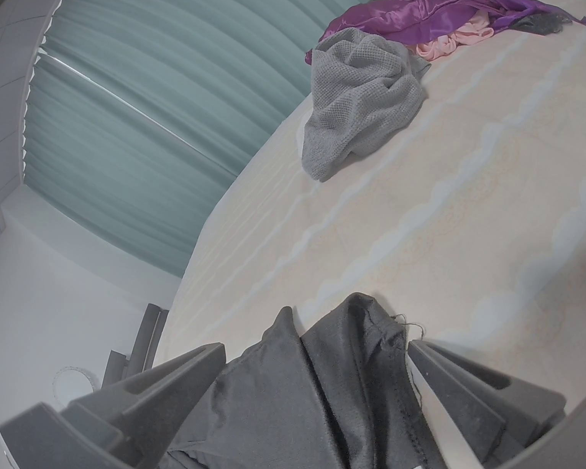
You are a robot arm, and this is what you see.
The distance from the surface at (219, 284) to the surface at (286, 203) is 22 cm.
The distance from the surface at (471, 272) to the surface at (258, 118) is 152 cm.
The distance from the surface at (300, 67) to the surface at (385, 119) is 134 cm.
